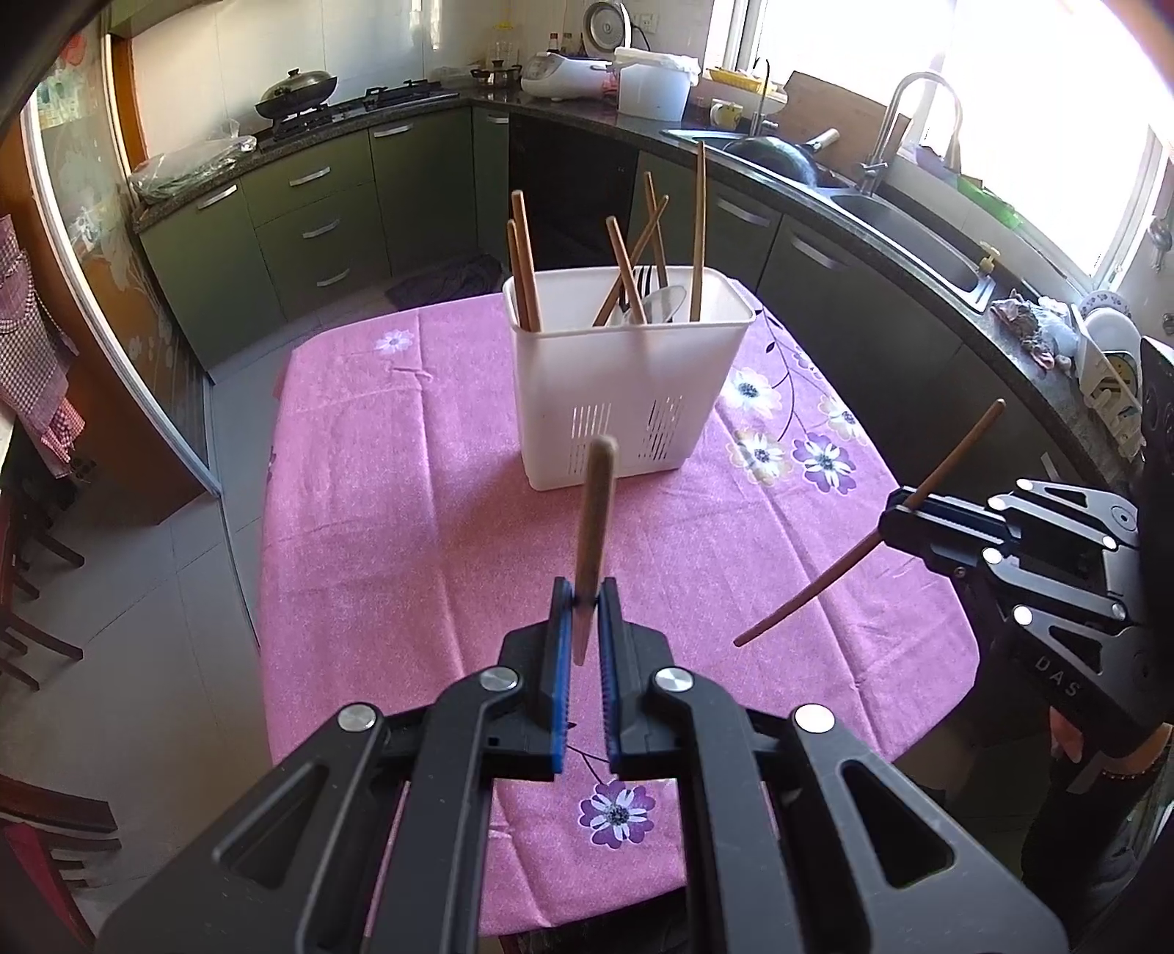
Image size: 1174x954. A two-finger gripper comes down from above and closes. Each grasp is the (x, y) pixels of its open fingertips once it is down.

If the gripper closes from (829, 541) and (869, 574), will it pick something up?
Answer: Yes

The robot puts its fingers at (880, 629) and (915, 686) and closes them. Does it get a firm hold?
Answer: No

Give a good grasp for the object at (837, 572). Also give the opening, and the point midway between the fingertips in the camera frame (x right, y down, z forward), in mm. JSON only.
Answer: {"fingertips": [[824, 531], [865, 589]], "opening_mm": 32, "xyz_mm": [113, 34, 169]}

